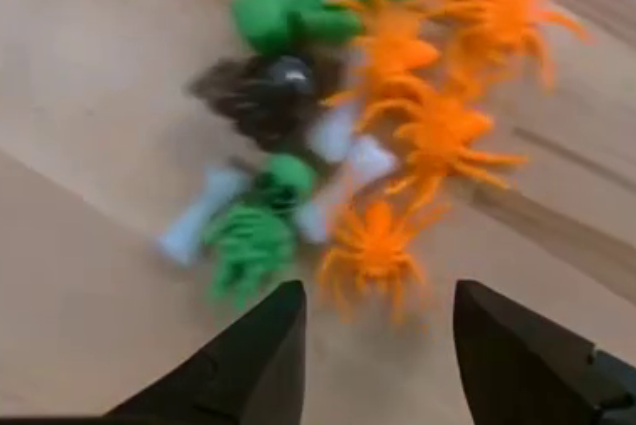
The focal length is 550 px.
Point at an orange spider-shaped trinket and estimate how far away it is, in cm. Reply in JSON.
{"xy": [502, 9], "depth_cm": 10.4}
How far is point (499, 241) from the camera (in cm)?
11.4
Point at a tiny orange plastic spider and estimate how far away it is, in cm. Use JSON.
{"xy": [371, 249], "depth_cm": 11.1}
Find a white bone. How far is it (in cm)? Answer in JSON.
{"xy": [227, 183], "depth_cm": 11.4}
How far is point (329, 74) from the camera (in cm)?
10.7
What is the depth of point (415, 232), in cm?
11.5
